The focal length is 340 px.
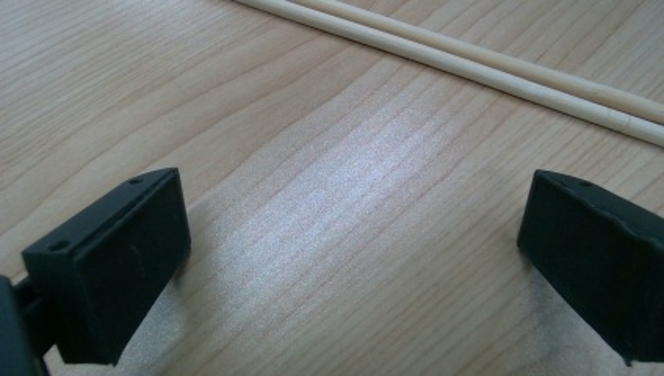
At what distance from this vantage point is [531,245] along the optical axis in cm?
8.5

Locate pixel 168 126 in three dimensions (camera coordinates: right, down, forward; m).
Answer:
(-0.054, -0.021, 0.112)

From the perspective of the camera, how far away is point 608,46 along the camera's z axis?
129 mm

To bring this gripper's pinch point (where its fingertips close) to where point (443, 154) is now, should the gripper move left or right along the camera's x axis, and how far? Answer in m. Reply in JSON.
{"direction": "right", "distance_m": 0.026}

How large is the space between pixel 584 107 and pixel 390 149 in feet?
0.22

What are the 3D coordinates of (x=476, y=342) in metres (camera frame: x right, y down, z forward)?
(0.038, 0.041, 0.089)

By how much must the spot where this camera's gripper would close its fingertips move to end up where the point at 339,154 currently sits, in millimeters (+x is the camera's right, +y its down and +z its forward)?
(-8, -13, -2)

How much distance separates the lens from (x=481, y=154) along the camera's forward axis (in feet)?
0.36

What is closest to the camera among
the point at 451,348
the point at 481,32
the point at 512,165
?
the point at 451,348

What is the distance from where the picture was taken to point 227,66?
0.12m

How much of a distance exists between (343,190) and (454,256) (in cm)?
3.8

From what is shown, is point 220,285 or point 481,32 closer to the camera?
point 220,285

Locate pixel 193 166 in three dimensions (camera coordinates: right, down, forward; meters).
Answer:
(-0.044, -0.007, 0.106)

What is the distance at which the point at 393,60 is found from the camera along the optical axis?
12.4 centimetres

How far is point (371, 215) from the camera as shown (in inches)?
4.01

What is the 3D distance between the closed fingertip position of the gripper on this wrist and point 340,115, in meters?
0.03

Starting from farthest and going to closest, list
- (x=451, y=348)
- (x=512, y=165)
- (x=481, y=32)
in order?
1. (x=481, y=32)
2. (x=512, y=165)
3. (x=451, y=348)

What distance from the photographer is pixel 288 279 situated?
0.09 meters

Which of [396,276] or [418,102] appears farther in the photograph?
[418,102]

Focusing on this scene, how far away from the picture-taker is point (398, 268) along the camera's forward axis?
3.78 inches

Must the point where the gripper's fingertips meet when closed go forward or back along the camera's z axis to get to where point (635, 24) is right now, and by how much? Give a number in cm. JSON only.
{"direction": "forward", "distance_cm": 2.2}

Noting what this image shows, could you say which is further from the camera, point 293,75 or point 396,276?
point 293,75

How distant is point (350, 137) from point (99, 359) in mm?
84

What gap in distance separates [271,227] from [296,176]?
0.02 m

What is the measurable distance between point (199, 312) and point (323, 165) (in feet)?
0.18

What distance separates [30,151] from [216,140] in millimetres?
59

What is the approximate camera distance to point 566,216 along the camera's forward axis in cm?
7.3
